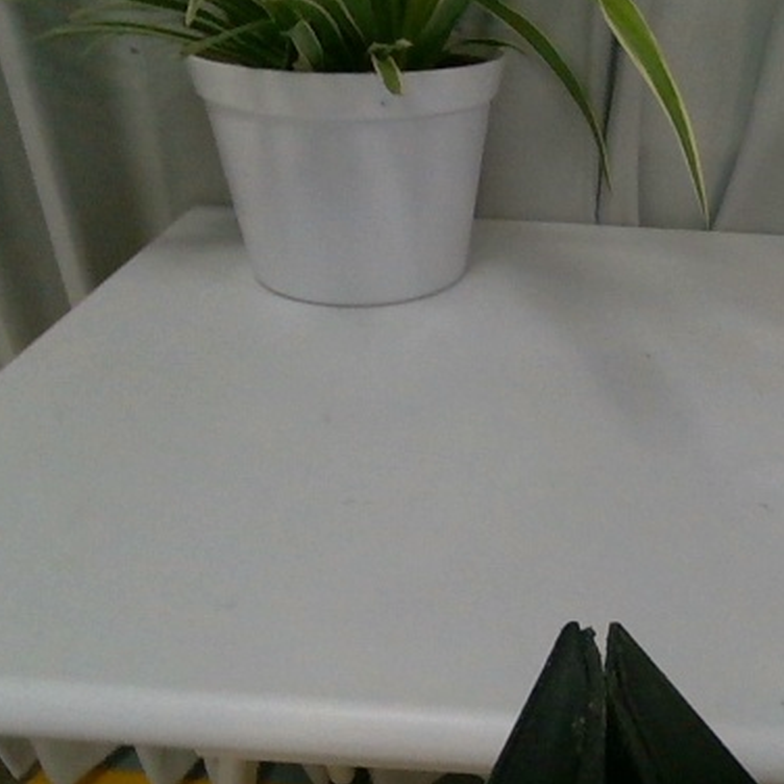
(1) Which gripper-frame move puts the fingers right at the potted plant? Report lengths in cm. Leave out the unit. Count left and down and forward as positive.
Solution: [9.0, -3.6, 38.7]
